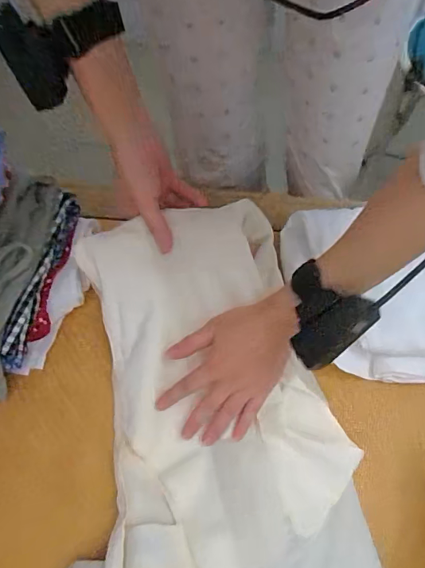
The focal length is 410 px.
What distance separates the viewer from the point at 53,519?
418 mm

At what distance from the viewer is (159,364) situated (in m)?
0.438

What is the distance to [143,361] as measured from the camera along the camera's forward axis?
444 mm

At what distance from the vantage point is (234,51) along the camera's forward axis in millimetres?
532

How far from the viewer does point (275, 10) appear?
50.0 cm

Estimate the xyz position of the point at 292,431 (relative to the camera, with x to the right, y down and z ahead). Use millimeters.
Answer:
(83, 151, 397)

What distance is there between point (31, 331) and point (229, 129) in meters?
0.367

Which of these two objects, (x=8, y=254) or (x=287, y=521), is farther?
(x=8, y=254)

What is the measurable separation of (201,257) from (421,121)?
0.308 m

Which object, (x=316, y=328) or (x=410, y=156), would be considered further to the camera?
(x=410, y=156)

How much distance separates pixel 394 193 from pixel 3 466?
56.3cm

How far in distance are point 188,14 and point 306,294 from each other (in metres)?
0.335

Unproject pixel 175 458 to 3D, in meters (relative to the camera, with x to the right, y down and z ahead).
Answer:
(-0.038, 0.179, 0.400)

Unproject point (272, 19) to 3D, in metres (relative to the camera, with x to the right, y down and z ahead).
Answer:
(0.069, -0.277, 0.508)

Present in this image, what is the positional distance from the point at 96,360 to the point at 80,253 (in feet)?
0.422

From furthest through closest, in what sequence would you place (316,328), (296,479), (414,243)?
(414,243), (296,479), (316,328)

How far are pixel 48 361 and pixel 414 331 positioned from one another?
1.406ft

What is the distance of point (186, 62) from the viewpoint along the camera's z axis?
1.761ft

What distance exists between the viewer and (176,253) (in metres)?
0.465

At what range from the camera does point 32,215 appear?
1.639 feet

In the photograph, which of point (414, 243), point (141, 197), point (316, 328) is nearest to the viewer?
point (316, 328)

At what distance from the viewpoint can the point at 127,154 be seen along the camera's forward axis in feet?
1.463

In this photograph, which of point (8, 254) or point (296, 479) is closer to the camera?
point (296, 479)
